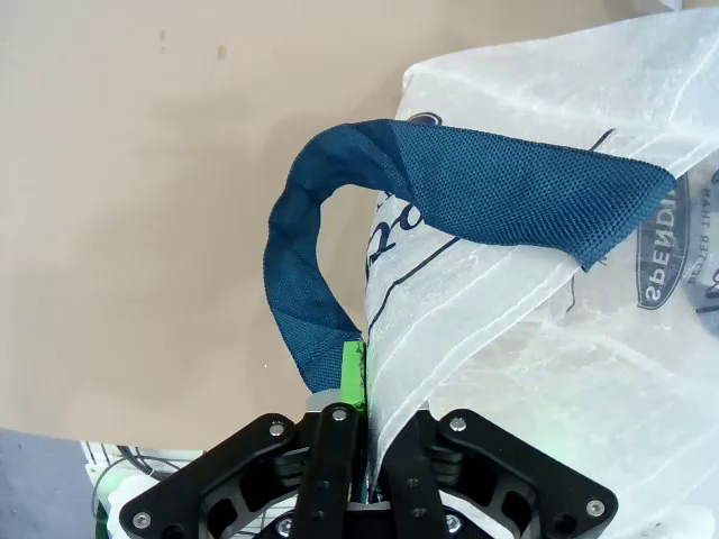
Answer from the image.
**Question:** quick q: the surface at x=129, y=152 under 0.13m from the cam?
**Answer:** Nope

**Question:** Say the depth of the surface at x=240, y=206. Roughly is fine. Tell me briefly.
**Answer:** The depth of the surface at x=240, y=206 is 0.35m.

**Question:** Please verify whether the lens is less than 0.6m from the surface at x=94, y=400.
**Answer:** Yep

**Question:** Can you tell how far the surface at x=138, y=147 is from the camera? Roughly is fine. Tell me briefly.
**Answer:** Measured from the camera, the surface at x=138, y=147 is 0.32m away.

**Question:** Where along the depth axis is the surface at x=465, y=25, counting from the camera? Roughly is fine. Tell me briefly.
**Answer:** From where the picture was taken, the surface at x=465, y=25 is about 0.34m away.

